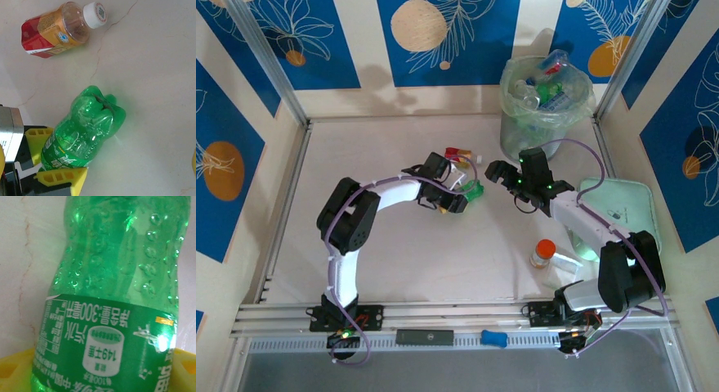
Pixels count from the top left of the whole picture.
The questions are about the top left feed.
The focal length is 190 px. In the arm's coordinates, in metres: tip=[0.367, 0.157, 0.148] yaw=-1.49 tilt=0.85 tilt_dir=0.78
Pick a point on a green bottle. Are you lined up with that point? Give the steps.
Green bottle: at (84, 134)
Going straight down, the gripper lands at: (173, 133)
Offset right in the image ≈ -0.075 m
Offset up in the image ≈ -0.002 m
Image right, in the arm's axes = (cos(yaw), sin(yaw)) = (cos(-1.49), sin(-1.49)) = (0.081, -0.997)
Image up, in the arm's axes = (-sin(yaw), cos(yaw)) = (0.997, 0.081)
Move = offset right · image right + offset up · image up = -0.075 · (0.081, -0.997) + (-0.002) · (0.997, 0.081) = (-0.008, 0.075) m
Goal = tip + move = (0.367, 0.157) + (-0.008, 0.075) = (0.359, 0.232) m
Length of the move = √((-0.008)² + 0.075²) = 0.075 m
Lined up (within 0.02 m)? 0.075 ≥ 0.02, so no
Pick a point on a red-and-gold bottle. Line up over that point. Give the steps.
Red-and-gold bottle: at (55, 29)
Going straight down, the gripper lands at: (173, 133)
Offset right in the image ≈ -0.125 m
Offset up in the image ≈ 0.128 m
Image right, in the arm's axes = (cos(yaw), sin(yaw)) = (cos(-1.49), sin(-1.49)) = (0.081, -0.997)
Image up, in the arm's axes = (-sin(yaw), cos(yaw)) = (0.997, 0.081)
Move = offset right · image right + offset up · image up = -0.125 · (0.081, -0.997) + 0.128 · (0.997, 0.081) = (0.117, 0.135) m
Goal = tip + move = (0.367, 0.157) + (0.117, 0.135) = (0.484, 0.292) m
Length of the move = √(0.117² + 0.135²) = 0.179 m
Lined up already (within 0.02 m)? 0.179 ≥ 0.02, so no
